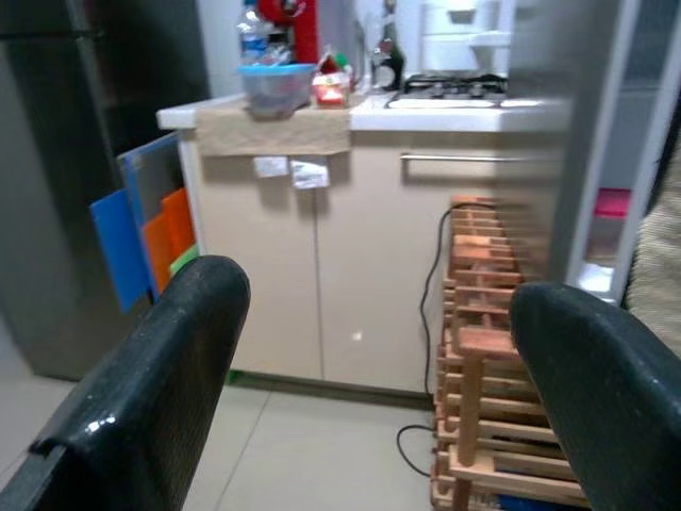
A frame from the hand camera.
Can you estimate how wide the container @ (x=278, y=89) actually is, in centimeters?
Around 12.5 cm across.
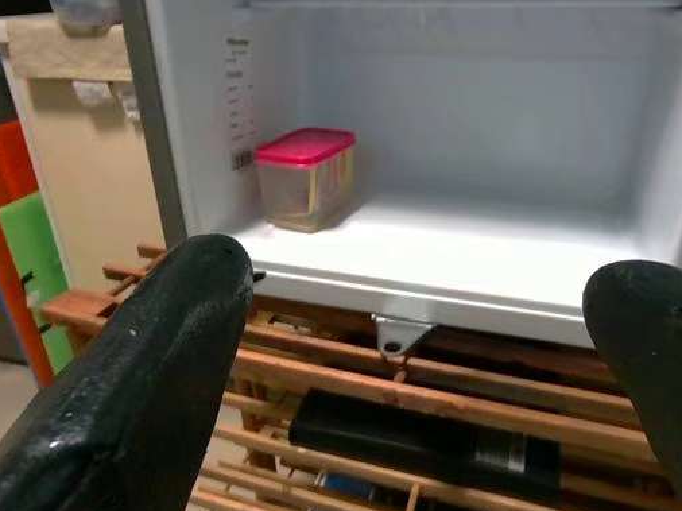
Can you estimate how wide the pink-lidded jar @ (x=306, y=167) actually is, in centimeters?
Around 8.3 cm across.
